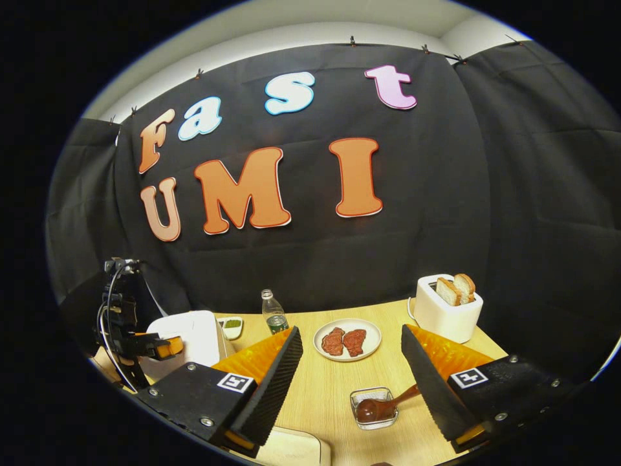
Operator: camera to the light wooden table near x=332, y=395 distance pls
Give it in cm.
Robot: Approximately 32.0 cm
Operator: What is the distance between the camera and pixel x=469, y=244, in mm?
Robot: Approximately 646 mm
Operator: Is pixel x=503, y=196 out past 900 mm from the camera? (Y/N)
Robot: N
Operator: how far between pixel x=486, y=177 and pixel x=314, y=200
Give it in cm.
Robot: Approximately 69.2 cm
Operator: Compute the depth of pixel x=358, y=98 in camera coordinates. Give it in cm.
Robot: Approximately 57.6 cm
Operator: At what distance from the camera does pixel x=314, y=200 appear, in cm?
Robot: Approximately 67.2 cm
